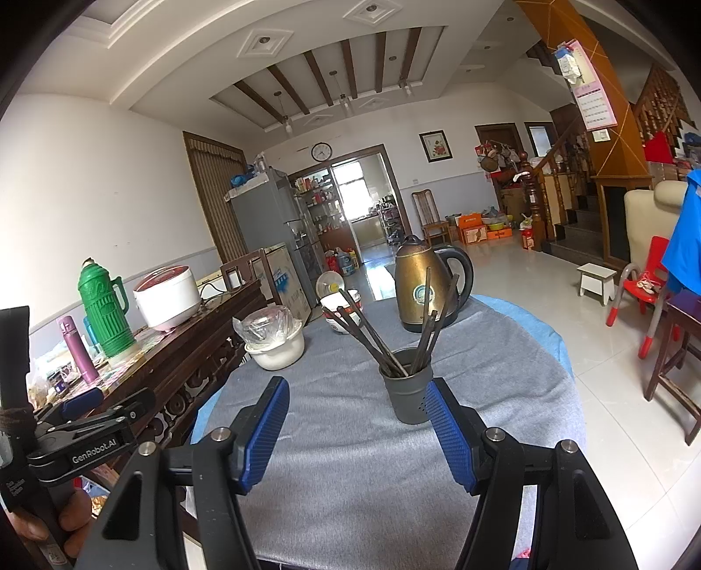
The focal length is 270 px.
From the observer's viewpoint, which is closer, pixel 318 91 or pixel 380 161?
pixel 318 91

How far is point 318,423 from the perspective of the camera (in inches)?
18.44

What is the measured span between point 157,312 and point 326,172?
14.887 ft

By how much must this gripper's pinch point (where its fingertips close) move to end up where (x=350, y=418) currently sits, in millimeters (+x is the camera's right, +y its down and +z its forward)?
(-10, 160, 330)

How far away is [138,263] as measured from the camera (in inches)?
57.01

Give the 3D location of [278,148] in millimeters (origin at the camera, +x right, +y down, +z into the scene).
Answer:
(-1406, -2941, 4170)

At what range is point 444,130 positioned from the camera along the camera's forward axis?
3.93 meters

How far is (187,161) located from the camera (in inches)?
84.60

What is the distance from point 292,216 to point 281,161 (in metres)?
1.91

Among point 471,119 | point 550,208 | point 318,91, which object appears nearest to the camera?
point 550,208

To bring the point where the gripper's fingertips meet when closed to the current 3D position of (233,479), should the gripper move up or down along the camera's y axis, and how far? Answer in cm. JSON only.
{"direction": "down", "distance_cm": 1.7}

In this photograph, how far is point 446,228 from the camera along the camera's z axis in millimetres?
4371

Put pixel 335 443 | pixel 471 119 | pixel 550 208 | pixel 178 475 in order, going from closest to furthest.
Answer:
pixel 178 475 → pixel 335 443 → pixel 550 208 → pixel 471 119

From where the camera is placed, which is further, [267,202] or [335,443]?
[267,202]

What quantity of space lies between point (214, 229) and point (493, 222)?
409.0 centimetres

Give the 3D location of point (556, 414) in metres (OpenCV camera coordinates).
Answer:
(0.287, 0.150, 0.283)

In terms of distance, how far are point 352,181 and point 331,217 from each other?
80.7 cm

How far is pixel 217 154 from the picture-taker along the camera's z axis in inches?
108.82

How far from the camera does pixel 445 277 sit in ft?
2.09

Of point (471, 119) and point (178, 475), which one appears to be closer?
point (178, 475)

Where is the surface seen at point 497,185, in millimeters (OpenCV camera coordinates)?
(2704, -2346, 4212)

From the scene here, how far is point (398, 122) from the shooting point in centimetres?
394.3

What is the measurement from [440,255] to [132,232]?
203.5 centimetres

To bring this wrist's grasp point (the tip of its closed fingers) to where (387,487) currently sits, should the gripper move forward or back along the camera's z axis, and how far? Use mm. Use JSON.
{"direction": "forward", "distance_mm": 170}

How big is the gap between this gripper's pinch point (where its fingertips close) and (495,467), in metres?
0.08

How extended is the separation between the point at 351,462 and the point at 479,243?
4.17 metres

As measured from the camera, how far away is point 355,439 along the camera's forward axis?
1.331 feet
